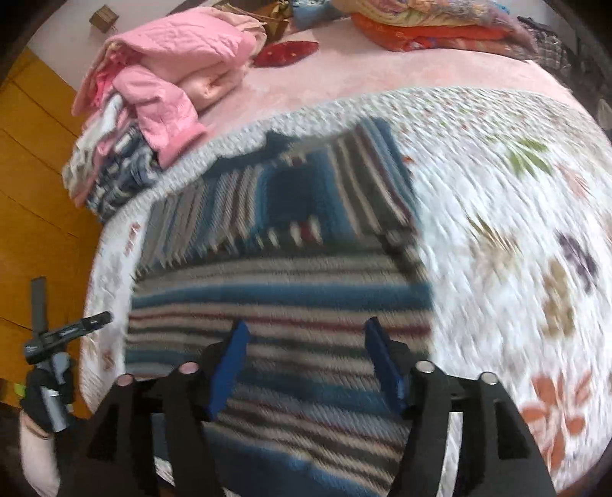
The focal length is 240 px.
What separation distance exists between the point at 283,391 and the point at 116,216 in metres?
0.804

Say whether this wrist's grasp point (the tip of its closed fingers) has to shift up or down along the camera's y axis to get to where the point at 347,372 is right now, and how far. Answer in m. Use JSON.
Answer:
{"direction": "down", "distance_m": 0.074}

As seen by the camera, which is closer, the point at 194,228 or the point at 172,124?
the point at 194,228

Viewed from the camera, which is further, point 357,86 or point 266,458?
point 357,86

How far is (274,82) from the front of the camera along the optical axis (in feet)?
1.725

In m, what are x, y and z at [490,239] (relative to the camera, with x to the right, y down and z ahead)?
(0.206, -0.024, 0.203)

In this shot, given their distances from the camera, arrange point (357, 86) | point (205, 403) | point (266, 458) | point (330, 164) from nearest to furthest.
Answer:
point (205, 403) → point (266, 458) → point (330, 164) → point (357, 86)

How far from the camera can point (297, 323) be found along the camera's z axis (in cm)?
25.2

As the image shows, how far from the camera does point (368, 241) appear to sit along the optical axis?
0.250m

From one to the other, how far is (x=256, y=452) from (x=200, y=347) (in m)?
0.159

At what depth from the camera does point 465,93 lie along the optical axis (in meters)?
0.276

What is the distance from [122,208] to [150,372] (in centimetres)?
59.4

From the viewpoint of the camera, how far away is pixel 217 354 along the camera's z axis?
0.276 ft

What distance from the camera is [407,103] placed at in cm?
31.7

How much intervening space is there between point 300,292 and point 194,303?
0.168 m

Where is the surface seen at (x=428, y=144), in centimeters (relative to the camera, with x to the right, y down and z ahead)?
(17.5, -16.6, 27.4)

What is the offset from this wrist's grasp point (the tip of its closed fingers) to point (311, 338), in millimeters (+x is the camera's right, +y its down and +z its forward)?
(4, 46, 110)

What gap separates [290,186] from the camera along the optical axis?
12.22 inches

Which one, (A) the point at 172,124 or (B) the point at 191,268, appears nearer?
(B) the point at 191,268

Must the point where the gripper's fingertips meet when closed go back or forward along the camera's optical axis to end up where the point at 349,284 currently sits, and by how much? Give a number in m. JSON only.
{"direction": "forward", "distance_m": 0.116}

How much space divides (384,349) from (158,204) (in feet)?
1.800

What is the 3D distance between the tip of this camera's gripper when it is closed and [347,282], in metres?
0.125

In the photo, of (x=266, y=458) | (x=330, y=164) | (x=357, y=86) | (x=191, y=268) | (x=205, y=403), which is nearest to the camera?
(x=205, y=403)

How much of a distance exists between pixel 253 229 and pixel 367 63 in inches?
20.29

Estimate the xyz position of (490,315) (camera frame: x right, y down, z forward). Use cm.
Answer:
(18.8, 5.6, 18.1)

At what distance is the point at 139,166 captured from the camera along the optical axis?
481mm

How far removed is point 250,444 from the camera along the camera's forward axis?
212mm
